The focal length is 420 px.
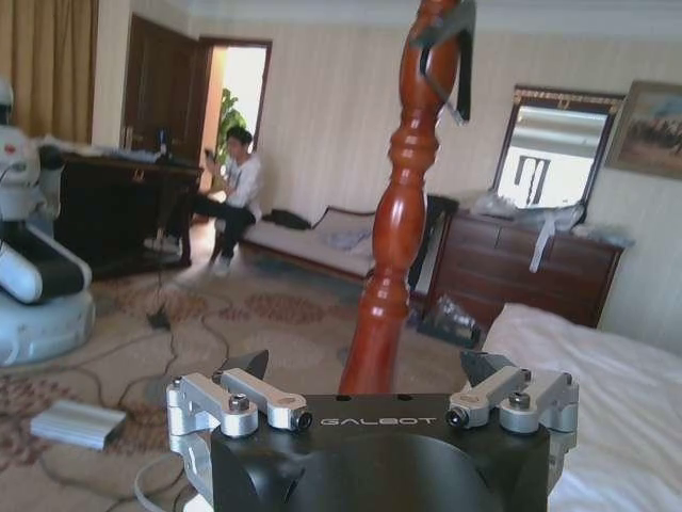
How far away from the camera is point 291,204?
4214mm

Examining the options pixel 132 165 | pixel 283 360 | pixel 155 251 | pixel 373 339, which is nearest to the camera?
pixel 373 339

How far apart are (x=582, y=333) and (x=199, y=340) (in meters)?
1.783

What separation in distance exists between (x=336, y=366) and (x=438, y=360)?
720mm

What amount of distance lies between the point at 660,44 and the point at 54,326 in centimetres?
399.5

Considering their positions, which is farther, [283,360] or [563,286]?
[563,286]

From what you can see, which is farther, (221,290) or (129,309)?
(221,290)

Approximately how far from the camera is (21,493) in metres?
1.159

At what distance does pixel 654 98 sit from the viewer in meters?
2.914

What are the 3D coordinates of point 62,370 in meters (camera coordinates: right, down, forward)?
(-1.173, 0.454, 1.738)

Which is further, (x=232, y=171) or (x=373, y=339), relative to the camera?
(x=232, y=171)

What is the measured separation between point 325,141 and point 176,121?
1.674 metres

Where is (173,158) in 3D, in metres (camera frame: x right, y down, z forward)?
(-1.260, -0.765, 3.097)

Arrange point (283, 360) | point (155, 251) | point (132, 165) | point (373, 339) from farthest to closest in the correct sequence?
point (155, 251) > point (132, 165) > point (283, 360) > point (373, 339)

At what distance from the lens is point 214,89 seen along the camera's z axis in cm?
454.2

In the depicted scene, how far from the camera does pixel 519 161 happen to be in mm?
3279

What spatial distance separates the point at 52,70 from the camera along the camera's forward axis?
12.994ft

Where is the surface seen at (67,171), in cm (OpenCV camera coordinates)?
(-161.2, -53.0, 243.4)

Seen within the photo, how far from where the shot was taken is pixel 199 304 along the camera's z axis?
271.1 centimetres

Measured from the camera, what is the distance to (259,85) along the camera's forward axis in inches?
167.35

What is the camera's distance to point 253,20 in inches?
163.54

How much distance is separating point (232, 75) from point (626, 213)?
12.799ft

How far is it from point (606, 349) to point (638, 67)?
259.0 cm
